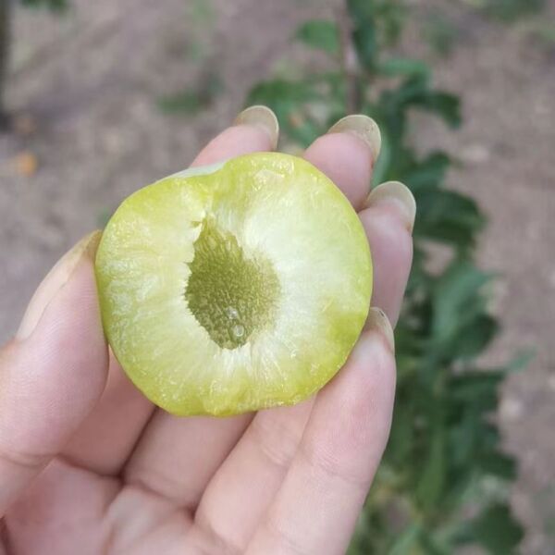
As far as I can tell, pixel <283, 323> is 18.6cm from the camera.
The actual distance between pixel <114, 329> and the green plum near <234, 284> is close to 2.2cm.
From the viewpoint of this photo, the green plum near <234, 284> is 19.2cm away.
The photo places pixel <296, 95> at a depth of 25.0cm.
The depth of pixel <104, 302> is 18.3cm.
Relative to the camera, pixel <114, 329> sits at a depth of 18.3cm.
